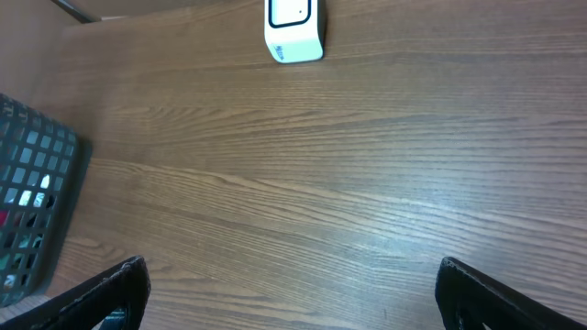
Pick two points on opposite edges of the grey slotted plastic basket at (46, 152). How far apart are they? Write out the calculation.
True size ≈ 33.2 cm
Opposite edges: (45, 116), (45, 287)
Size in the image = 287 - 116 = 171 px
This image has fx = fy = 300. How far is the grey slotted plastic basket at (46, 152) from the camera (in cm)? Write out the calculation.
Distance = focal length * true size / size in the image = 300 * 33.2 / 171 = 58.2 cm
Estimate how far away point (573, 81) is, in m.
0.352
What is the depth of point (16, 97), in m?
0.831
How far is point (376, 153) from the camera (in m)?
0.416
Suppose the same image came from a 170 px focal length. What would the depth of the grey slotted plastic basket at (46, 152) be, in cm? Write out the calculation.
Distance = focal length * true size / size in the image = 170 * 33.2 / 171 = 33.0 cm
